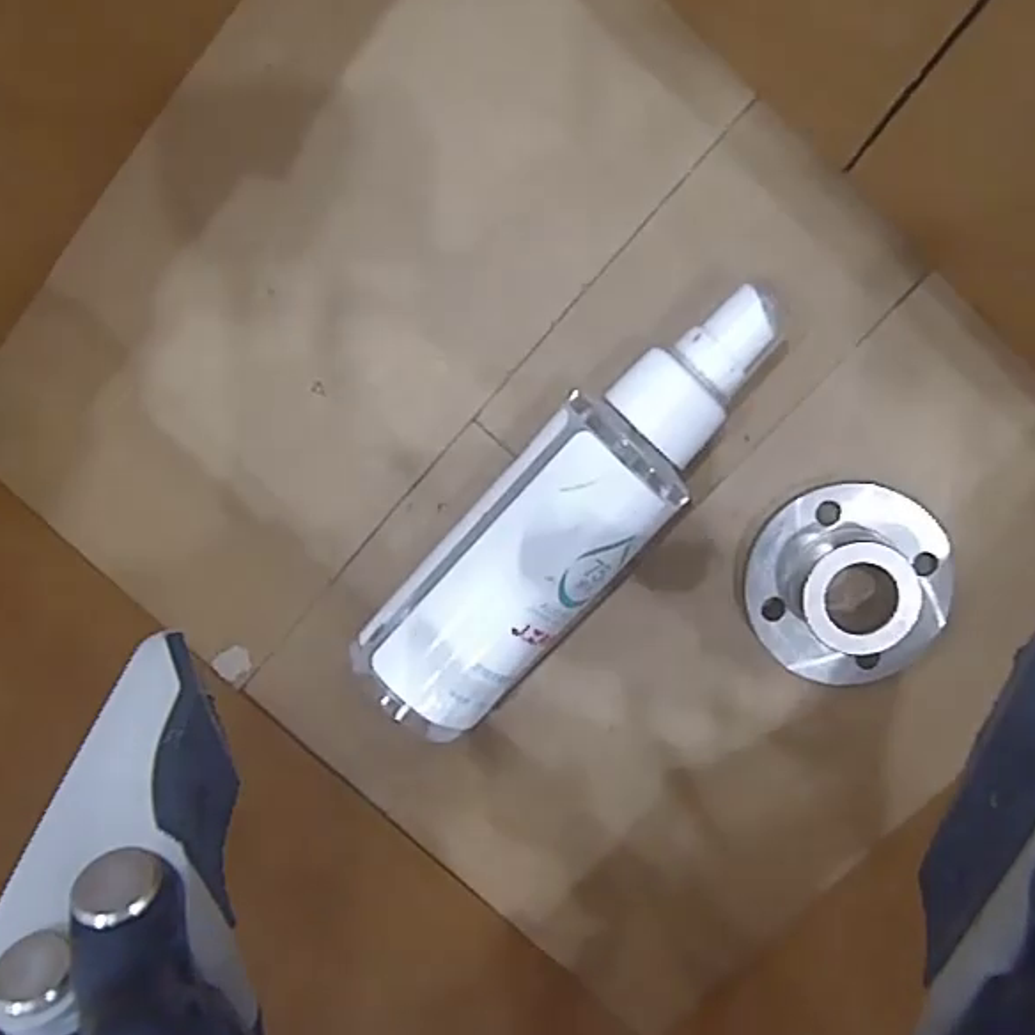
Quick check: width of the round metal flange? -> 2.3in
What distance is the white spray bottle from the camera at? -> 8.1in
